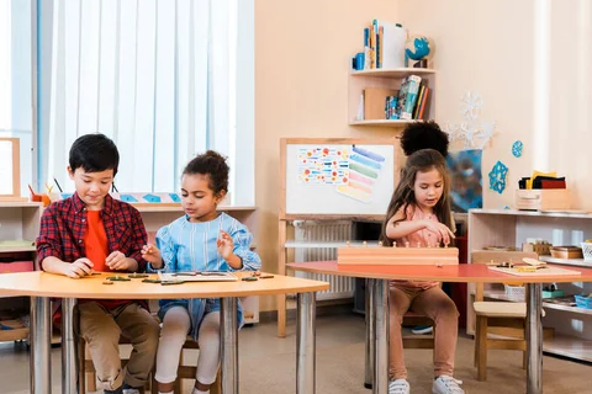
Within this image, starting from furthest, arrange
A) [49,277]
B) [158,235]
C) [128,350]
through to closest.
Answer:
[128,350] > [158,235] > [49,277]

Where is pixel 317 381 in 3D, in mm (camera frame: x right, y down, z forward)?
(100, 853, 3485)

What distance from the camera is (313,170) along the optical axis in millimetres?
4827

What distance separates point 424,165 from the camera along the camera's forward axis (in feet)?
10.8

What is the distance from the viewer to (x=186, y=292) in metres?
2.22

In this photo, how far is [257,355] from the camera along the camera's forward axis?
407 centimetres

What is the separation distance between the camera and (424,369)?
3.72 m

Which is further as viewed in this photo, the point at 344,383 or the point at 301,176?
the point at 301,176

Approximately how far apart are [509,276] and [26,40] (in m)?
3.21

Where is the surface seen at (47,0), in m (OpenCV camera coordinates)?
(-1.49, -1.18, 4.57)

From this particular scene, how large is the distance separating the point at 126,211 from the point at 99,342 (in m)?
0.58

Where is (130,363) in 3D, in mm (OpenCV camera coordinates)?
(-619, 624, 2819)

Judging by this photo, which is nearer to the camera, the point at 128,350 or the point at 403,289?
the point at 403,289

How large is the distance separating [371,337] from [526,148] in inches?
83.5

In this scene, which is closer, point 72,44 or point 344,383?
point 344,383

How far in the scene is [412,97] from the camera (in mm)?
5306

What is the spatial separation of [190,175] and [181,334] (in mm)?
608

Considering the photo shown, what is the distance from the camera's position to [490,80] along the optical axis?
16.1ft

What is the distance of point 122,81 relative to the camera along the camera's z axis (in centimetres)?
480

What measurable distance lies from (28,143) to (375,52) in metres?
2.44

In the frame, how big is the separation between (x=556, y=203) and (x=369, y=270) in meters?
1.84

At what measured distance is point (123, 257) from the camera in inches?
108

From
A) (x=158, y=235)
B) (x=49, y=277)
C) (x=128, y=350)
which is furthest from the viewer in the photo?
(x=128, y=350)
